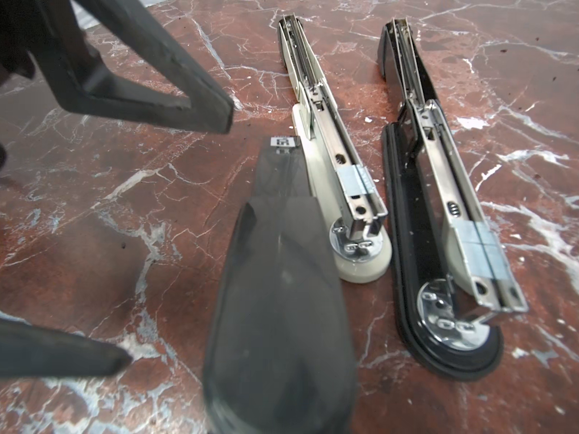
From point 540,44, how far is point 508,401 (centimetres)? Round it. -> approx. 33 cm
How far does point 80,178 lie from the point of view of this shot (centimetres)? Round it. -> approx. 19 cm
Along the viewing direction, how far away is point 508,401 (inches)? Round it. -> approx. 4 in
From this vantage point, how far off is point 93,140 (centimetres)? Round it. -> approx. 22 cm
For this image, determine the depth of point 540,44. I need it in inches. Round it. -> approx. 10 in
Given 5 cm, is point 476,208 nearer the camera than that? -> nope
